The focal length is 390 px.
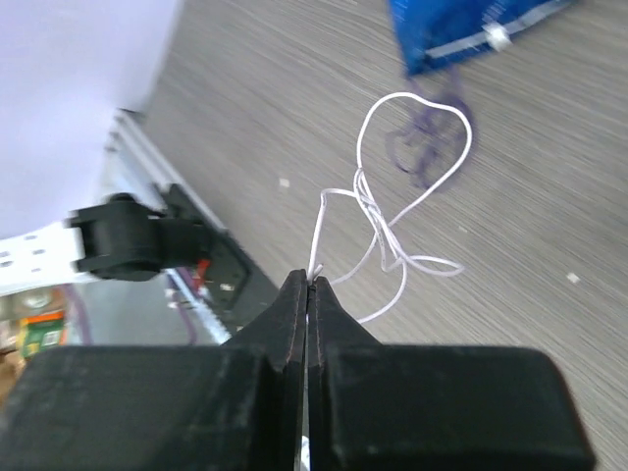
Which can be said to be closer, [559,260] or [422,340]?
[559,260]

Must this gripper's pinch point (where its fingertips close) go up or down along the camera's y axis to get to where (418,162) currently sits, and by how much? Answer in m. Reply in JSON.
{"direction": "up", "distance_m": 0.079}

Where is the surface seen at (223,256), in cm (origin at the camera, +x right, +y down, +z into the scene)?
(-11.4, 2.7, 47.6)

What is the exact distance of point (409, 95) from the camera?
12.83 inches

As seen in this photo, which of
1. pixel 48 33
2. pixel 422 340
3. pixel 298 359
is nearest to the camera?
pixel 298 359

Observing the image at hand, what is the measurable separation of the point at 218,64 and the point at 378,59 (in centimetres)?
23.6

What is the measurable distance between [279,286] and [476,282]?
21.2cm

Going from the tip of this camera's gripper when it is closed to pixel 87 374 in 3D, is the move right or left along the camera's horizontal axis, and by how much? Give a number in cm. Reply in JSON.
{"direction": "left", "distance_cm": 1.7}

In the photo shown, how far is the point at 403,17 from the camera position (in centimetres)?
30.0

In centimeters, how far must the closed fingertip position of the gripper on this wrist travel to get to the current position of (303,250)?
25.6

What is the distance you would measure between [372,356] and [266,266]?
412 millimetres

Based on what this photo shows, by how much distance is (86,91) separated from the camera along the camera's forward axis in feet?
1.954

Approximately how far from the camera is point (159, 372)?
1.30 inches

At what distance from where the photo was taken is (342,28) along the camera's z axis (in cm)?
36.8

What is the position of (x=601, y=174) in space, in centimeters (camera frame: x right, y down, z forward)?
(18.5, -4.0, 24.7)

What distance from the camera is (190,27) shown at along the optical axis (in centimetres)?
52.1

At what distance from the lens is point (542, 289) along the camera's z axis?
0.882 feet

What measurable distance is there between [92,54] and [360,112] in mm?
459

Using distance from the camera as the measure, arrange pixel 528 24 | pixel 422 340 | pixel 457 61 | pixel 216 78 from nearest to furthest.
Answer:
pixel 528 24
pixel 457 61
pixel 422 340
pixel 216 78

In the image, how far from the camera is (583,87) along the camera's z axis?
0.824ft

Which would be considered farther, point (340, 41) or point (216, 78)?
point (216, 78)

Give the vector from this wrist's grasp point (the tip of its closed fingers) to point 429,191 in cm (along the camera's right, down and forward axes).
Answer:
(9.7, -5.4, 16.8)

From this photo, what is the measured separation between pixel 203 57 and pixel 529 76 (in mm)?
399

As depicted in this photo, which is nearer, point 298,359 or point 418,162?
point 298,359

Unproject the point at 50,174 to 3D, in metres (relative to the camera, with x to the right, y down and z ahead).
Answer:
(-0.444, -0.102, 0.637)

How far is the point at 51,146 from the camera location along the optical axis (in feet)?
2.010

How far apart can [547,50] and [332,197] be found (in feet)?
0.679
